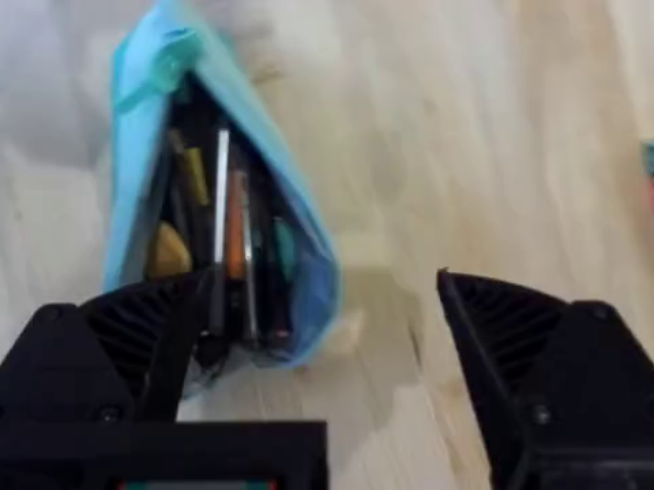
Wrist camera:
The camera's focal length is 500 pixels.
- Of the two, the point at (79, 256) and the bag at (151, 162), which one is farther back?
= point at (79, 256)
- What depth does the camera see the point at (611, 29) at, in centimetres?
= 40.0
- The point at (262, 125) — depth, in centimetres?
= 25.5
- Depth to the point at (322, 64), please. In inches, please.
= 13.8
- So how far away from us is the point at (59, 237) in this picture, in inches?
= 12.5
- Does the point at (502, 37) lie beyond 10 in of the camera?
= yes
